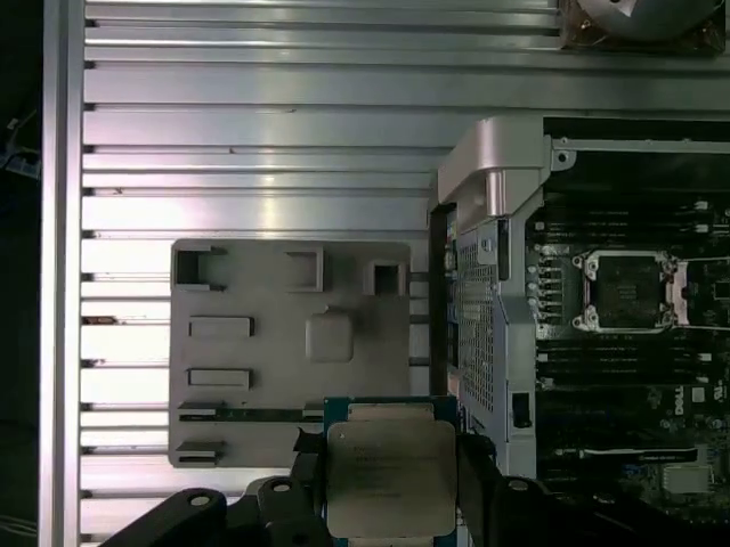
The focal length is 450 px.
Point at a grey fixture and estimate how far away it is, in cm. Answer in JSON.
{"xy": [291, 343], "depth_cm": 41.2}
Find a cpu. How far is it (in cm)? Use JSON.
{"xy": [390, 476], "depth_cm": 14.9}
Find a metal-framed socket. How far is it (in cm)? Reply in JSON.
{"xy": [626, 291], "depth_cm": 41.0}
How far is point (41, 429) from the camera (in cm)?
40.7
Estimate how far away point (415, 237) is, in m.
0.425
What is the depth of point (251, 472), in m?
0.413
